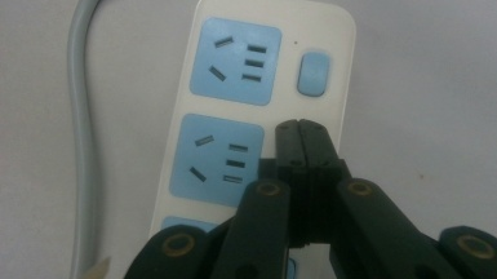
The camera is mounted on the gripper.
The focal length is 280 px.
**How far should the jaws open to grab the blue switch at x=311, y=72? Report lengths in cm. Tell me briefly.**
The blue switch at x=311, y=72 is roughly 1.2 centimeters across.

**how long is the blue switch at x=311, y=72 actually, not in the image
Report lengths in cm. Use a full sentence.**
Judging from the image, the blue switch at x=311, y=72 is about 1.9 centimeters long.

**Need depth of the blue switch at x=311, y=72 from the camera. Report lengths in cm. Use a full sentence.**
In this image, the depth of the blue switch at x=311, y=72 is roughly 11.6 centimeters.

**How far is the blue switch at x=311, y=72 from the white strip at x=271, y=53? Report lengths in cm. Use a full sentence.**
The blue switch at x=311, y=72 and the white strip at x=271, y=53 sit about 1.9 centimeters from each other.

